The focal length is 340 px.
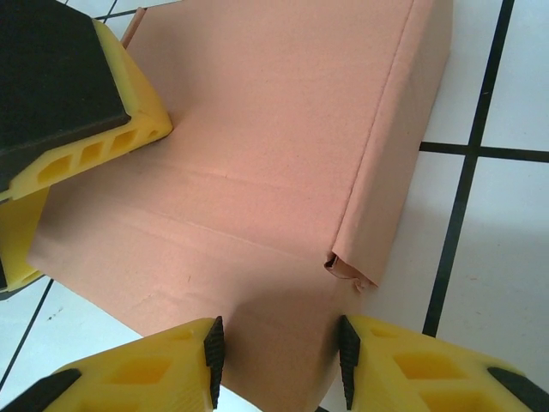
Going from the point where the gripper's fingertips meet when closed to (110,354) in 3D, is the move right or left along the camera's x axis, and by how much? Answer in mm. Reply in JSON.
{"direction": "left", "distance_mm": 36}

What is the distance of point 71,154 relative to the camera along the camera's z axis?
0.092 metres

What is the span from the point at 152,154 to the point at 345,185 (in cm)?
8.0

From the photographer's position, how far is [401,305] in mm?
111

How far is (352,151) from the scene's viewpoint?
0.304 feet

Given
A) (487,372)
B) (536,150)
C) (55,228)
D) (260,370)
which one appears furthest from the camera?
(55,228)

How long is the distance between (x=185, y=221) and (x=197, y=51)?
0.075 m

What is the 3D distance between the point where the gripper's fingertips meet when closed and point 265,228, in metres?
0.030

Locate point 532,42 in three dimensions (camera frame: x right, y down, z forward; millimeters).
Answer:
(93, -60, 121)

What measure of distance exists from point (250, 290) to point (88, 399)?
0.046m

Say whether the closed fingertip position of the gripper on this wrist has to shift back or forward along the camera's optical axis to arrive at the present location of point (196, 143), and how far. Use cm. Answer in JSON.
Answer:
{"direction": "forward", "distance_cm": 2.9}

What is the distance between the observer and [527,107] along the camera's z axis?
11.4 cm

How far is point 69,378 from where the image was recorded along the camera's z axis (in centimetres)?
6.1

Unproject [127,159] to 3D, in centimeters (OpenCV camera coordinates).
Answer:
(-6.0, -2.1, 13.9)

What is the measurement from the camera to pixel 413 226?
11.8 cm

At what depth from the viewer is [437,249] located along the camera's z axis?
112 mm

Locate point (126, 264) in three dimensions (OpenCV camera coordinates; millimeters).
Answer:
(-53, 20, 120)

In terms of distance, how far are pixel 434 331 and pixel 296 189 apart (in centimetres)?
6.2

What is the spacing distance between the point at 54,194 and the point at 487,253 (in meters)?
0.180

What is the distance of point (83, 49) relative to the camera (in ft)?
0.312

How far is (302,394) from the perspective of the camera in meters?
0.079

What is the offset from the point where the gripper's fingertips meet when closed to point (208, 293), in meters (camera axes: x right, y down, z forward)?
(-0.021, -0.010, 0.007)

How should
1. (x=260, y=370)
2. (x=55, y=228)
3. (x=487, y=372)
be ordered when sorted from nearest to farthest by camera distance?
(x=487, y=372)
(x=260, y=370)
(x=55, y=228)

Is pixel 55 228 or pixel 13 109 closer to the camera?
pixel 13 109

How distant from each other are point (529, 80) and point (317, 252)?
3.95 inches

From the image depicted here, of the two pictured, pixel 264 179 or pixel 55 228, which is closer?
pixel 264 179

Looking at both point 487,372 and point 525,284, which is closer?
point 487,372
